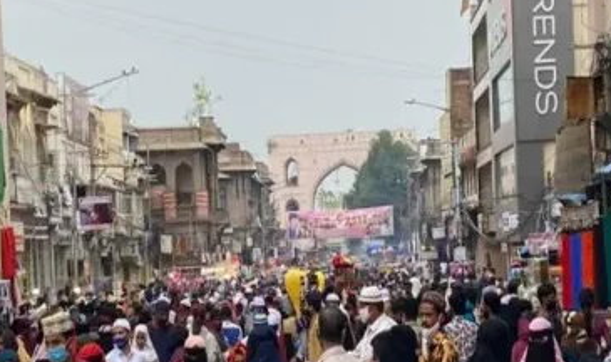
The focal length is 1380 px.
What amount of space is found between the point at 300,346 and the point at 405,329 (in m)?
9.68

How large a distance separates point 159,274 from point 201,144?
12.2 meters

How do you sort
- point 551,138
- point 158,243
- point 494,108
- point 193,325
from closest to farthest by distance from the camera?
point 193,325
point 551,138
point 494,108
point 158,243

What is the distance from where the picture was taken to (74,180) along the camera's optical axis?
4563 cm

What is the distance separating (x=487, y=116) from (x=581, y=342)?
4445 cm

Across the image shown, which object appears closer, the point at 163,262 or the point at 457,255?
the point at 457,255

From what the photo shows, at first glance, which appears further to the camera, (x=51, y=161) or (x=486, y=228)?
(x=486, y=228)

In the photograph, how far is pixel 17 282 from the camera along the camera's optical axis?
2690 centimetres

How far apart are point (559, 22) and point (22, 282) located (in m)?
17.5

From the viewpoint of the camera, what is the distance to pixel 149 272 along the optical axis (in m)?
62.9

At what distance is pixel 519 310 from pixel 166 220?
5855 cm

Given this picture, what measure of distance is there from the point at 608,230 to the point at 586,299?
3902mm

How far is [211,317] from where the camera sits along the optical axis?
14.2 metres

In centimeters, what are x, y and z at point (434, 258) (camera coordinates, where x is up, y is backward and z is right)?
(-363, -6430, 602)

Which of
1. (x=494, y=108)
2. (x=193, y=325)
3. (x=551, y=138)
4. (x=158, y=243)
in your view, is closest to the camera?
(x=193, y=325)

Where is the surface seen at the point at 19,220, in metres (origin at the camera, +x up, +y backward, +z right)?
(-1.05, -36.86, -7.58)

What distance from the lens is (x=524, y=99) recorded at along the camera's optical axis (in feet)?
132

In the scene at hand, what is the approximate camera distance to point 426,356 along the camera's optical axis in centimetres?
830

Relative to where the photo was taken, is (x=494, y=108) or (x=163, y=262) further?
(x=163, y=262)

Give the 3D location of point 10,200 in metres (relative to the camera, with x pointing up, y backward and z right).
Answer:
(-0.48, -34.16, -7.22)

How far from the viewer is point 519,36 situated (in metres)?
39.6

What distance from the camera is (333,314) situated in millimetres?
7000

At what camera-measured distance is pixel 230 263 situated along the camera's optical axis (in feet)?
203
